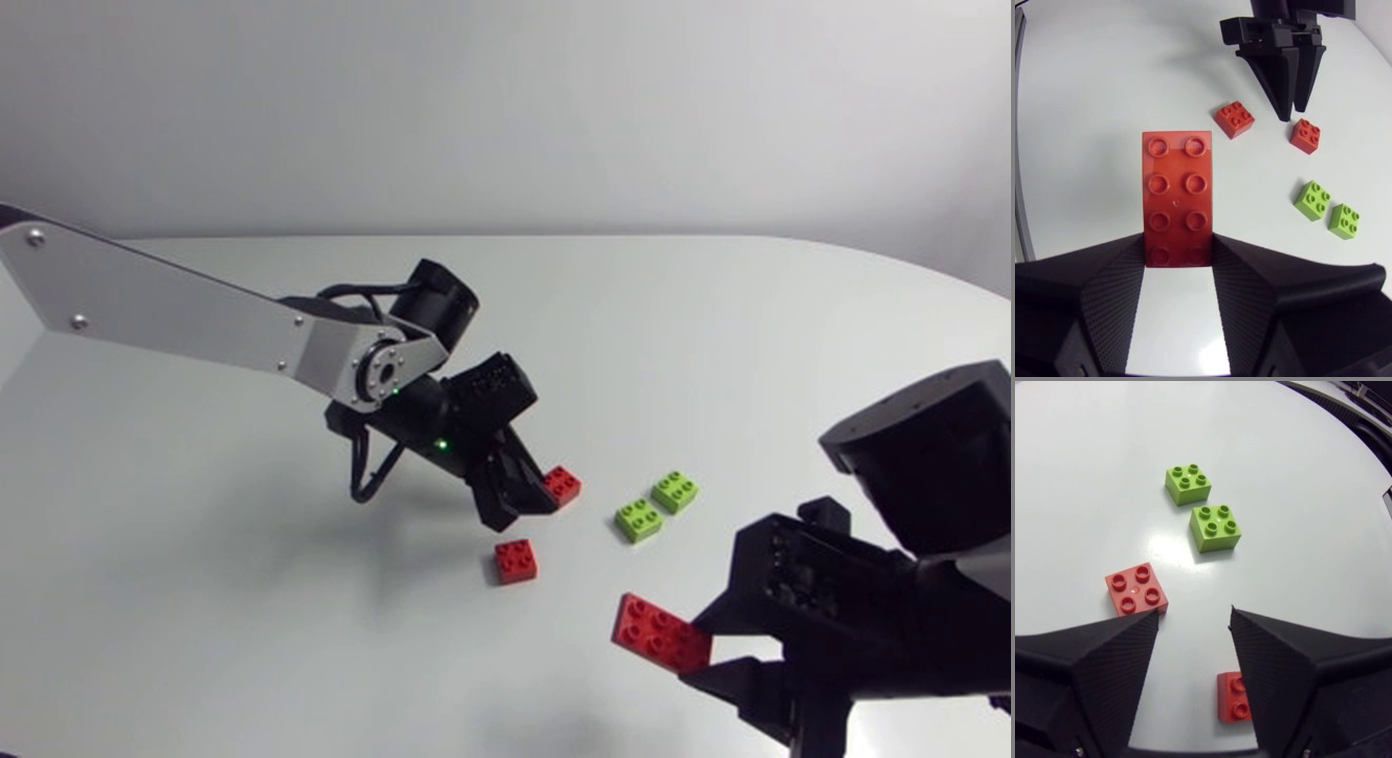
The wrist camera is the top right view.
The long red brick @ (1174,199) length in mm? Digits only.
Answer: 64
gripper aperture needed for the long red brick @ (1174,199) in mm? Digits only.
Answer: 32
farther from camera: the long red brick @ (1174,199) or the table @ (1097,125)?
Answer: table
